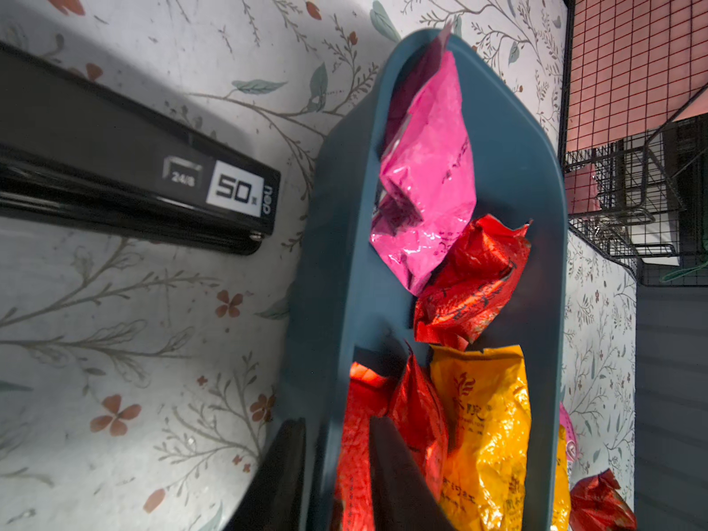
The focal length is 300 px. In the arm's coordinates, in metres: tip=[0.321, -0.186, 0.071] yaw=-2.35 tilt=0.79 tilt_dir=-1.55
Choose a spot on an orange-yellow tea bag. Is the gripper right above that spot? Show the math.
Orange-yellow tea bag: at (479, 380)
Where the gripper would land: (332, 434)
Gap right in the image: about 0.107 m
Gap up in the image: about -0.005 m, after correcting for the viewing angle (in raw pixels, the point is above the landing spot)
Image right, in the arm's axes = (cos(yaw), sin(yaw)) = (cos(-2.35), sin(-2.35)) = (-0.703, -0.711)
Image up, in the arm's axes = (-sin(yaw), cos(yaw)) = (0.711, -0.703)
Move = gap right * image right + gap up * image up = 0.107 * (-0.703, -0.711) + (-0.005) * (0.711, -0.703) = (-0.079, -0.073) m
Target = tip + move = (0.321, -0.186) + (-0.079, -0.073) = (0.242, -0.259) m
Distance to move = sqrt((-0.079)^2 + (-0.073)^2) = 0.108 m
Lined up (within 0.02 m)? 0.108 >= 0.02, so no
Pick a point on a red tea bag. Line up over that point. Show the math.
Red tea bag: at (458, 305)
Where the gripper would land: (332, 434)
Gap right in the image: about 0.104 m
Gap up in the image: about 0.034 m
Image right, in the arm's axes = (cos(yaw), sin(yaw)) = (cos(-2.35), sin(-2.35)) = (-0.703, -0.711)
Image up, in the arm's axes = (-sin(yaw), cos(yaw)) = (0.711, -0.703)
Move = gap right * image right + gap up * image up = 0.104 * (-0.703, -0.711) + 0.034 * (0.711, -0.703) = (-0.049, -0.098) m
Target = tip + move = (0.321, -0.186) + (-0.049, -0.098) = (0.272, -0.284) m
Distance to move = sqrt((-0.049)^2 + (-0.098)^2) = 0.110 m
Lined up before moving (within 0.02 m)? 0.110 >= 0.02, so no
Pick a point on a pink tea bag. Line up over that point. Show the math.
Pink tea bag: at (426, 205)
Where the gripper would land: (332, 434)
Gap right in the image: about 0.044 m
Gap up in the image: about 0.075 m
Image right, in the arm's axes = (cos(yaw), sin(yaw)) = (cos(-2.35), sin(-2.35)) = (-0.703, -0.711)
Image up, in the arm's axes = (-sin(yaw), cos(yaw)) = (0.711, -0.703)
Move = gap right * image right + gap up * image up = 0.044 * (-0.703, -0.711) + 0.075 * (0.711, -0.703) = (0.022, -0.084) m
Target = tip + move = (0.321, -0.186) + (0.022, -0.084) = (0.343, -0.270) m
Distance to move = sqrt(0.022^2 + (-0.084)^2) = 0.087 m
Lined up before moving (within 0.02 m)? 0.087 >= 0.02, so no
